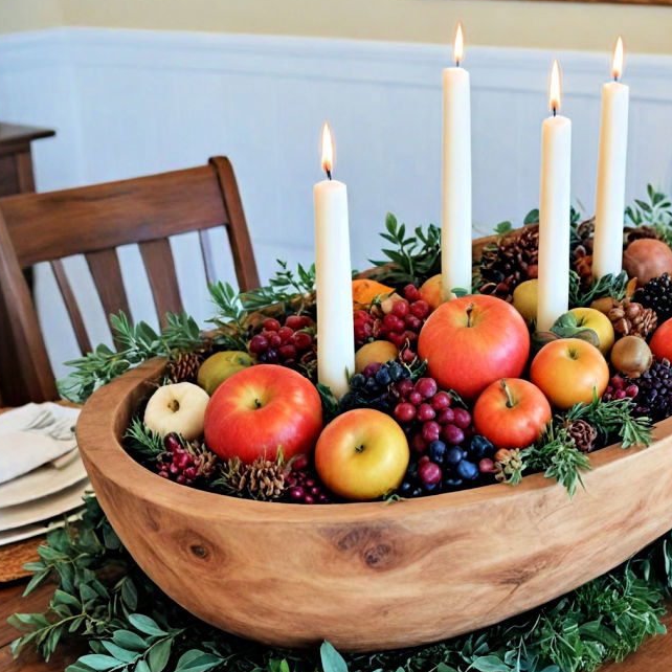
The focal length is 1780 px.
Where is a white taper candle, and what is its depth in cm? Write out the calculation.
Location: (333, 278)
Endpoints: (326, 122), (337, 397)
Size in pixels = sqrt((337 - 326)^2 + (397 - 122)^2) = 275 px
Real size: about 23.1 cm
Distance from the camera = focal length * real size / size in pixels = 1780 * 23.1 / 275 = 149.5 cm
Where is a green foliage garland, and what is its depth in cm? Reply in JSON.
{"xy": [458, 667], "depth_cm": 145.2}
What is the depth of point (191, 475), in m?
1.441
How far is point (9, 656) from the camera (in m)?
1.528
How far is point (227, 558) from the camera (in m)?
1.367
